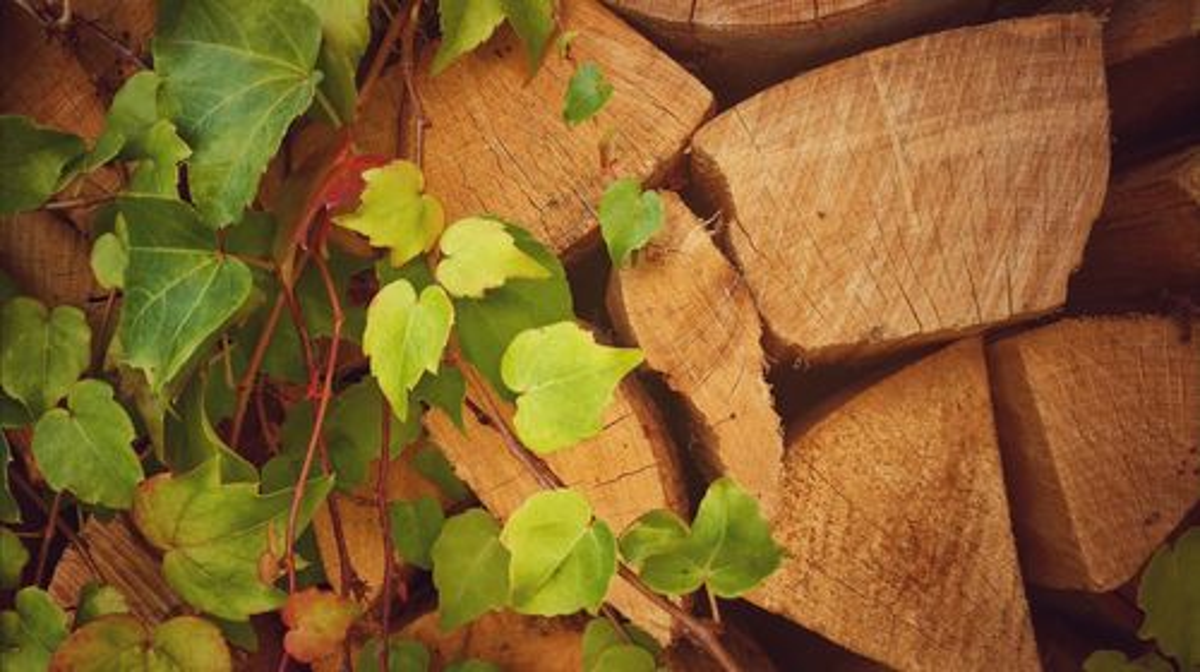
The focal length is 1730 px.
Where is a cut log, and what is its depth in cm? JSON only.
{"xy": [915, 188], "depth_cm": 62.2}
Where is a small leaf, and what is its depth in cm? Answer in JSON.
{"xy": [562, 385], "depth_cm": 58.9}
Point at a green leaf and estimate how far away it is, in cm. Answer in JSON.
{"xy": [219, 536], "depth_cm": 62.9}
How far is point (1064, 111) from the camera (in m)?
0.630
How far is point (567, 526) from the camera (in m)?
0.597
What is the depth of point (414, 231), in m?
0.618
